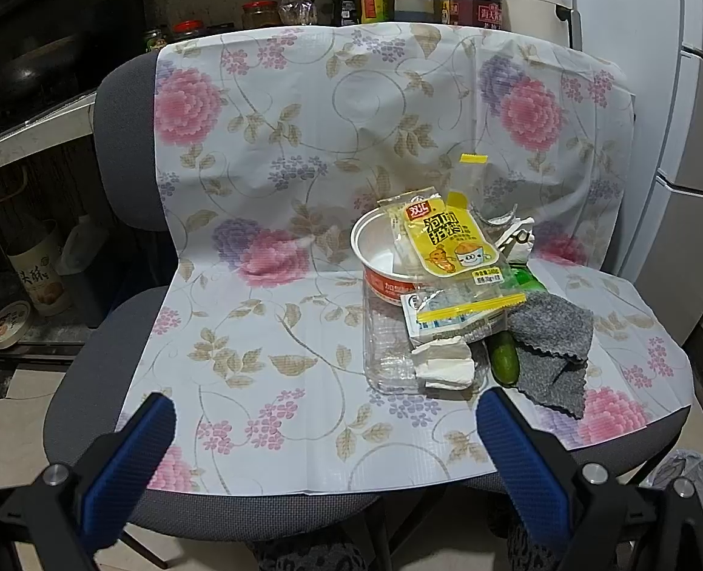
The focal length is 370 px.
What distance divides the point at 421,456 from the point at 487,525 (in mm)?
528

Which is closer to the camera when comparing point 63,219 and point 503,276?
point 503,276

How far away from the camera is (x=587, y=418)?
33.0cm

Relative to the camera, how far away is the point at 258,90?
43.1cm

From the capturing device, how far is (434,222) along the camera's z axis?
41.7cm

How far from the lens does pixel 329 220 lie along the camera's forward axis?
1.709 ft

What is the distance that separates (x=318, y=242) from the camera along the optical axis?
0.544 metres

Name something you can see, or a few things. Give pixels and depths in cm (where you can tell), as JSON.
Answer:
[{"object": "floral sheet", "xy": [301, 200], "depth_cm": 49.8}, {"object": "yellow snack packet", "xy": [447, 239], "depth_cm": 39.5}, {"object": "clear plastic tray", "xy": [387, 351]}, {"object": "white instant-noodle bowl", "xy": [378, 261]}]

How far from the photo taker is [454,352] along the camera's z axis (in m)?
0.353

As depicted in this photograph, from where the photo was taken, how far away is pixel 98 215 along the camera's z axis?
0.941 metres

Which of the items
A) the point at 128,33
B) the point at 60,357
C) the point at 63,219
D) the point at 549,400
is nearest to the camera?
the point at 549,400

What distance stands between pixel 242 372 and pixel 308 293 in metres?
0.152

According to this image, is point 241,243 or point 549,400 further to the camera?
point 241,243

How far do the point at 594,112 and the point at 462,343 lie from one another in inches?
17.63

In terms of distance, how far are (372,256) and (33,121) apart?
2.213ft

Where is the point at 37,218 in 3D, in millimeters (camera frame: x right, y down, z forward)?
(-1078, -241, 939)

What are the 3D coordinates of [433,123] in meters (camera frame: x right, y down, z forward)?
(0.113, -0.219, 0.465)

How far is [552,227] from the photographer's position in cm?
56.2
